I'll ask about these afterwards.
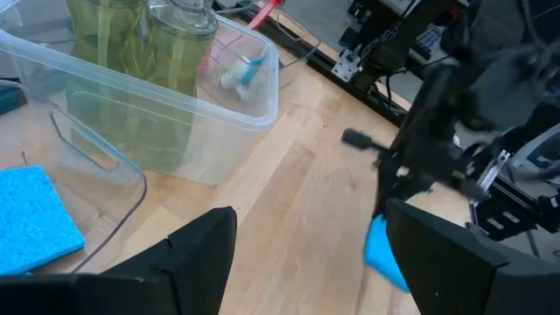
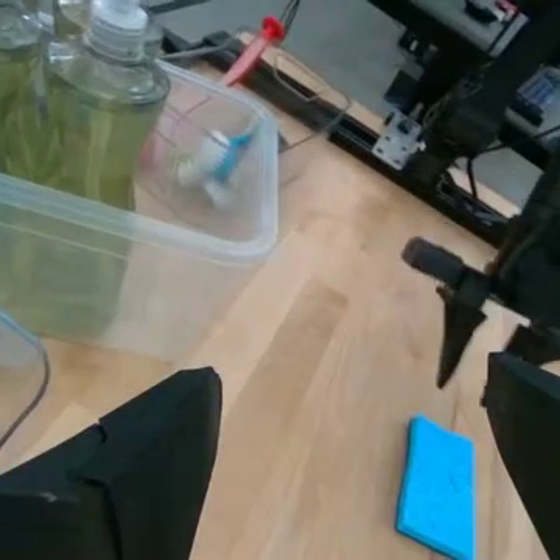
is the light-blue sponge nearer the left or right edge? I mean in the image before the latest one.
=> left
